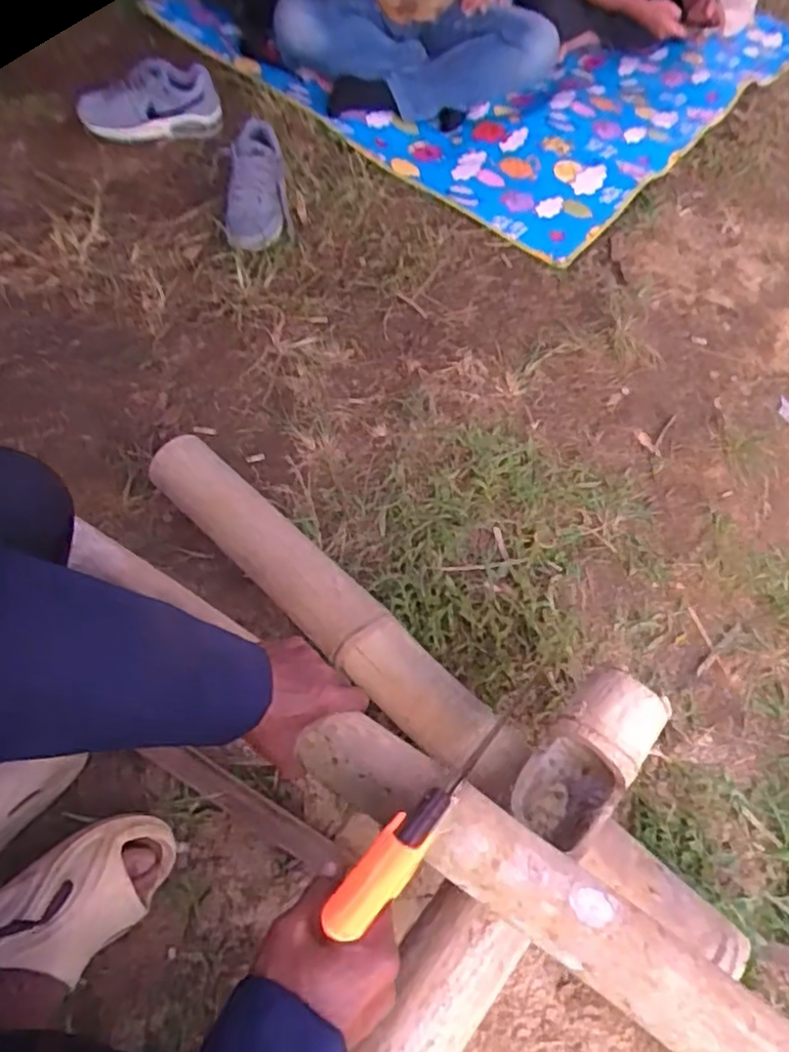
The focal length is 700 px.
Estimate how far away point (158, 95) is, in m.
1.441
